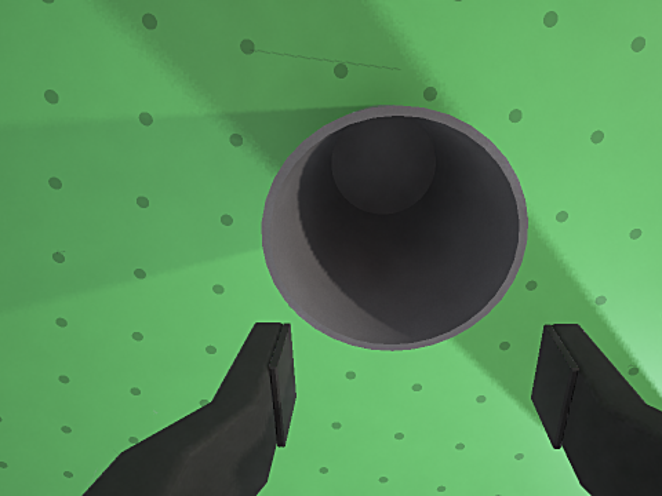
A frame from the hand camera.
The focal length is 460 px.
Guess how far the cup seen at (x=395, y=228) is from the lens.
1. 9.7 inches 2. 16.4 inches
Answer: 1. 9.7 inches
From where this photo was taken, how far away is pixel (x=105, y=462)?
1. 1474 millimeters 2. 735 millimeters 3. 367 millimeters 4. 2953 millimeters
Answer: 3. 367 millimeters
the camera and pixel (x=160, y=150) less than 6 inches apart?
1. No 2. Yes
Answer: 1. No
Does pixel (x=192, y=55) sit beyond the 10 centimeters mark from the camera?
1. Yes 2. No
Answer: 1. Yes
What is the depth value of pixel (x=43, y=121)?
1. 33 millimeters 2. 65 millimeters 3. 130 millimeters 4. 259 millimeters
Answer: 4. 259 millimeters
